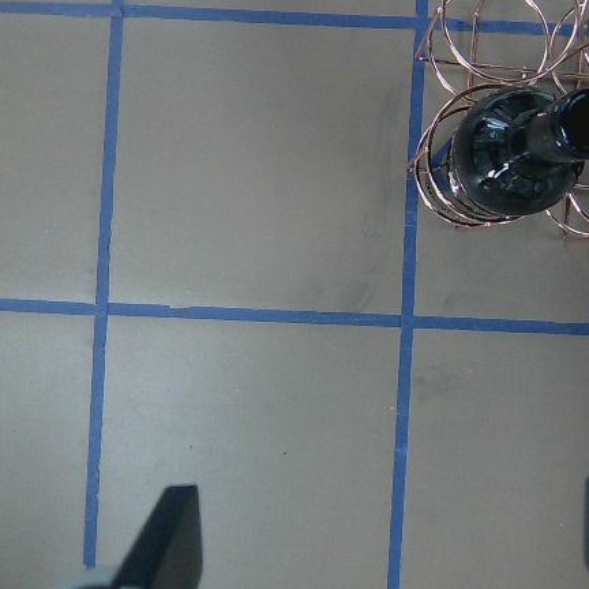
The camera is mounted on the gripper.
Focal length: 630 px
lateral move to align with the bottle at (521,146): Right: 0.075m
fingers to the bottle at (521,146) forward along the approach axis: 0.155m
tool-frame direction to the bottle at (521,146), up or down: Up
